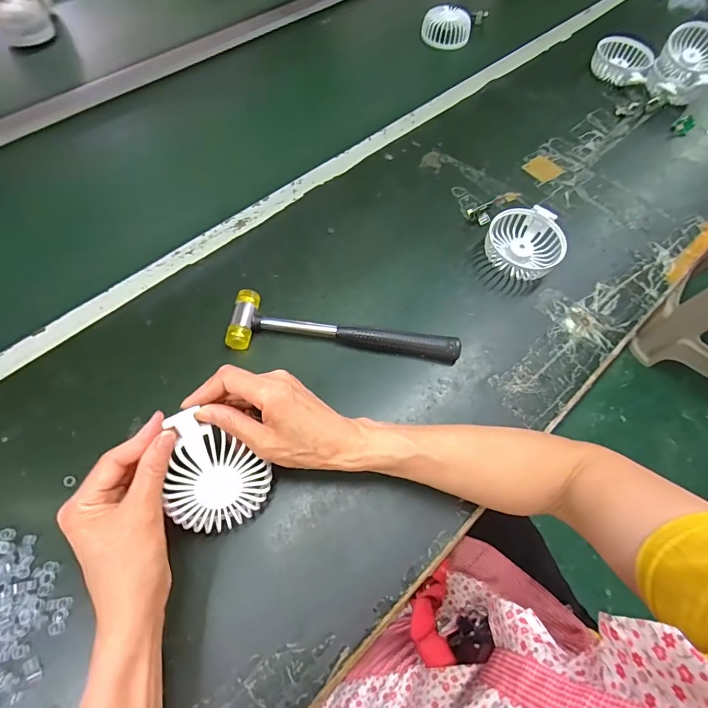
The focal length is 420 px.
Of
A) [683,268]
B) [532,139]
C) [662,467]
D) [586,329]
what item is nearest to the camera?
[586,329]

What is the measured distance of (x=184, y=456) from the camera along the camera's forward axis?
0.312m

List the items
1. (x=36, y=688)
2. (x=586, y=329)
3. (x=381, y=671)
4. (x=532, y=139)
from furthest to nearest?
(x=532, y=139) > (x=586, y=329) > (x=381, y=671) > (x=36, y=688)

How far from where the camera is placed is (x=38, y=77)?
766 millimetres

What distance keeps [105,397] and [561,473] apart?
41.8 centimetres

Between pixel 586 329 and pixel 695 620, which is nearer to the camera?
pixel 695 620

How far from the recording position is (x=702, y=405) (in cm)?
118.4

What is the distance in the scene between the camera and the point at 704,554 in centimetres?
21.6

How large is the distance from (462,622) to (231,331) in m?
0.369

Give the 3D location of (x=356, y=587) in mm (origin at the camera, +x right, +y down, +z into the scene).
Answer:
(2, 195, 347)

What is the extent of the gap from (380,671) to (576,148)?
2.338 feet

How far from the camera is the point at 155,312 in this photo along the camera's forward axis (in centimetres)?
44.9

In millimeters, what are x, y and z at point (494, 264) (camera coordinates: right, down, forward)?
(166, -105, 489)

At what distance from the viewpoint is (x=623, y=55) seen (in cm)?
68.8

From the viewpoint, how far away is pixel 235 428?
31.8cm

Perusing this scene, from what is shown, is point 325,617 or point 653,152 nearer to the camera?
point 325,617

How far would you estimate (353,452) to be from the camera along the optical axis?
1.087 ft

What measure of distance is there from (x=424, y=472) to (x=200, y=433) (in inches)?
7.16

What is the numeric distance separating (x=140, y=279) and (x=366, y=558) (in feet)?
1.264

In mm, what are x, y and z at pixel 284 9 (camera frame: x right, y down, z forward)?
(-135, -668, 807)

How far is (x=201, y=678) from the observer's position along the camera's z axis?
313 millimetres

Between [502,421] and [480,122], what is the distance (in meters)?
0.464

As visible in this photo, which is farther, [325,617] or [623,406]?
[623,406]
